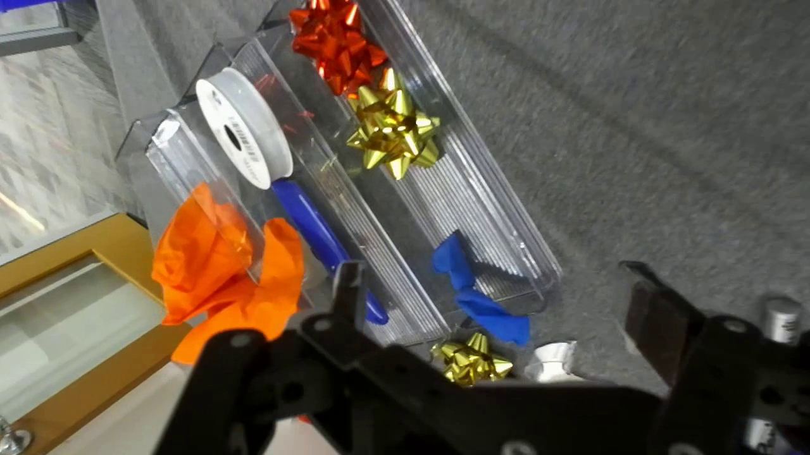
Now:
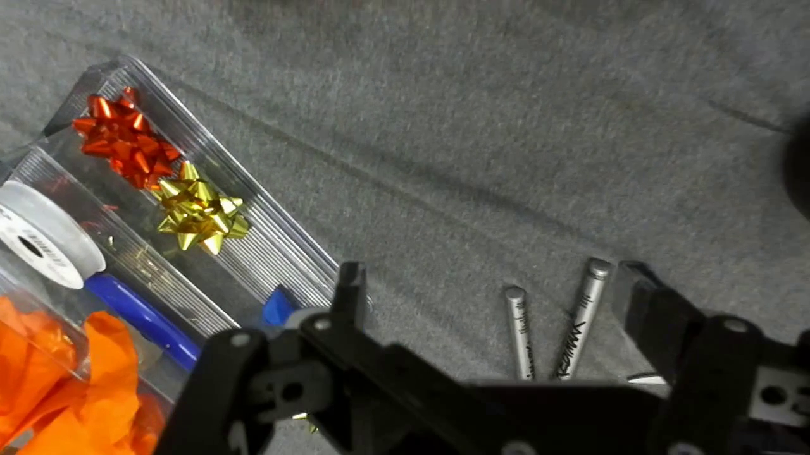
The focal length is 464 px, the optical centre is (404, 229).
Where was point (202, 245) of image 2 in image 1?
[386, 167]
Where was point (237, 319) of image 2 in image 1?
[404, 259]
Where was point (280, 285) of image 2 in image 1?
[457, 231]
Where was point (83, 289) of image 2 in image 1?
[269, 190]
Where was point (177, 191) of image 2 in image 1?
[374, 100]
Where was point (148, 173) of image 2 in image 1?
[349, 77]
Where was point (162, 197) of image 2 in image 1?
[358, 107]
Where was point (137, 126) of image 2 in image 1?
[349, 22]
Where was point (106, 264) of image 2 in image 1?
[293, 169]
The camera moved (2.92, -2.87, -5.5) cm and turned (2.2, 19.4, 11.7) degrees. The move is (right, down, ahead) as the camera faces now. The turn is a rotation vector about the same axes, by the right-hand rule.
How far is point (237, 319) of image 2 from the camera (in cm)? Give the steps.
Same point in image 1: (404, 259)
Lens distortion: small
Without the rotation = (404, 259) rotated by (-2.2, -19.4, -11.7) degrees = (250, 295)
Parallax in y = 295 - 319 = -24 px
Pixels from centre = 295 - 229 = 66 px
Depth = (focal length * move down - pixels from centre * move ahead) / parallax = (464 * (-2.87) - 66 * (-5.5)) / (-24) = (-1331.68 - (-363)) / (-24) = -968.68 / (-24) = 40.4 cm
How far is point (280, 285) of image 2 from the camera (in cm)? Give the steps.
Same point in image 1: (457, 231)
Lens distortion: small
Without the rotation = (457, 231) rotated by (-2.2, -19.4, -11.7) degrees = (300, 254)
Parallax in y = 254 - 285 = -31 px
Pixels from centre = 254 - 229 = 25 px
Depth = (focal length * move down - pixels from centre * move ahead) / parallax = (464 * (-2.87) - 25 * (-5.5)) / (-31) = (-1331.68 - (-137.5)) / (-31) = -1194.18 / (-31) = 38.5 cm
